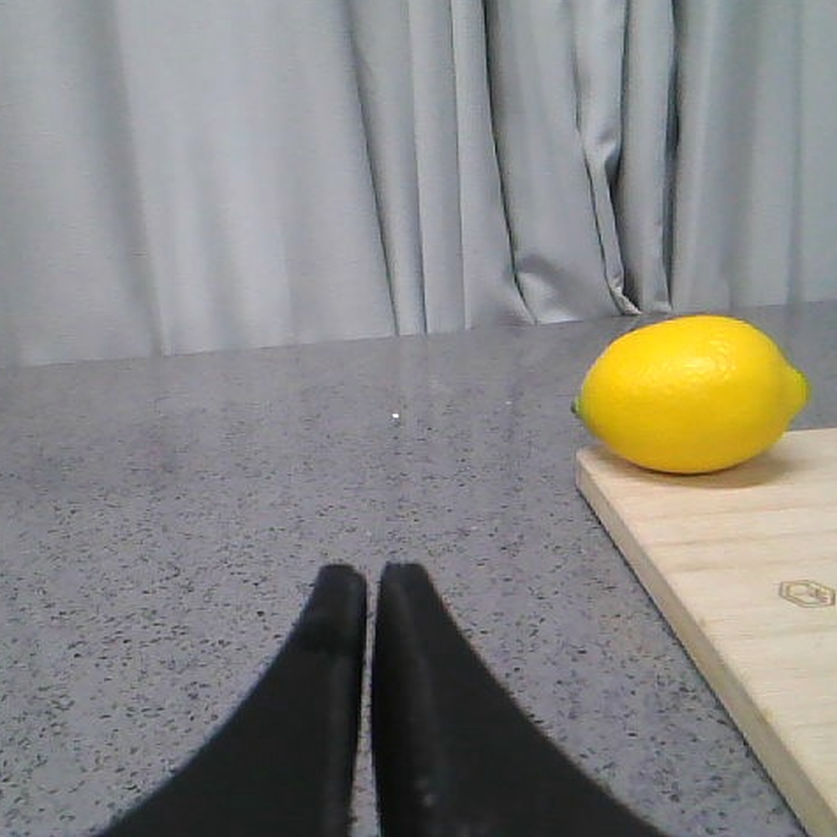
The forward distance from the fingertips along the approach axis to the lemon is 22.2 centimetres.
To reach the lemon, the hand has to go right.
